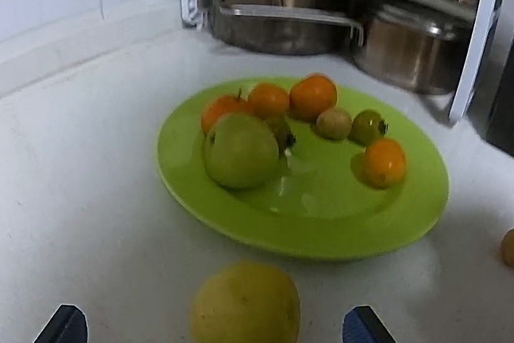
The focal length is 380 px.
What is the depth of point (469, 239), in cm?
22.7
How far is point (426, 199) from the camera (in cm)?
23.3
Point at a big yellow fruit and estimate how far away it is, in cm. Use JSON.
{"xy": [248, 309], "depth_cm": 14.7}
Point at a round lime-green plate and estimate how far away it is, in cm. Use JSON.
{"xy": [316, 208], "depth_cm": 24.1}
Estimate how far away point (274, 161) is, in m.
0.244
